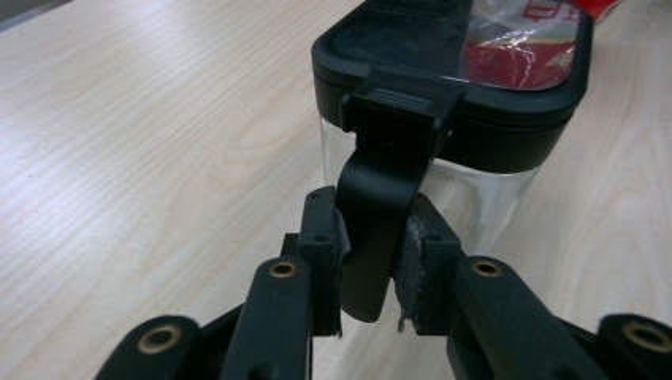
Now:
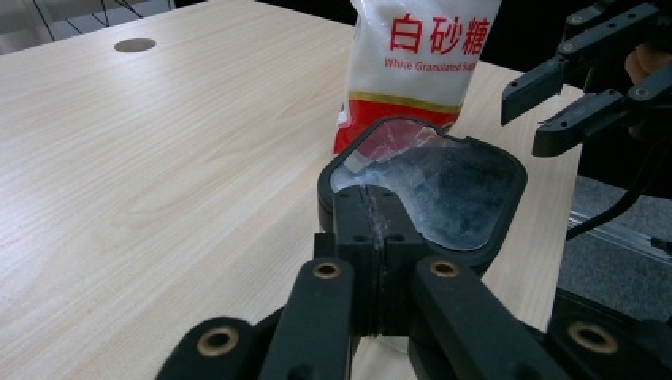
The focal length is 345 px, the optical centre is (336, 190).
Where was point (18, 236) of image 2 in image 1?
[133, 182]
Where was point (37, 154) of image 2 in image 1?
[124, 98]
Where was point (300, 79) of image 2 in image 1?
out of view
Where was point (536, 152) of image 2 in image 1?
out of view
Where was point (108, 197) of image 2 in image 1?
[212, 134]
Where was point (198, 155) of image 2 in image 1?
[295, 82]
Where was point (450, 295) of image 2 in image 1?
on the gripper
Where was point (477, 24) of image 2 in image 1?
out of view
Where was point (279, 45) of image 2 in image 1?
out of view
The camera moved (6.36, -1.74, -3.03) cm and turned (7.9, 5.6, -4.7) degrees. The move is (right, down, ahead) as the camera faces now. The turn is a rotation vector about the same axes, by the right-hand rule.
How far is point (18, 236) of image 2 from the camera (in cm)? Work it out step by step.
Same point in image 1: (133, 182)
Lens distortion: small
Without the rotation = (133, 182) rotated by (-7.9, -5.6, 4.7) degrees = (83, 211)
Disparity in x = 83 - 18 = 65 px
Pixels from centre = 83 - 336 = -253 px
Depth = (focal length · move right - pixels from centre · move ahead) / disparity = (345 · 6.36 - (-253) · (-3.03)) / 65 = (2194.2 - 766.59) / 65 = 1427.61 / 65 = 22.0 cm
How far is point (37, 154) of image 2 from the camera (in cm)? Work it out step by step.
Same point in image 1: (124, 98)
Lens distortion: small
Without the rotation = (124, 98) rotated by (-7.9, -5.6, 4.7) degrees = (89, 124)
Disparity in x = 89 - 37 = 52 px
Pixels from centre = 89 - 336 = -247 px
Depth = (focal length · move right - pixels from centre · move ahead) / disparity = (345 · 6.36 - (-247) · (-3.03)) / 52 = (2194.2 - 748.41) / 52 = 1445.79 / 52 = 27.8 cm
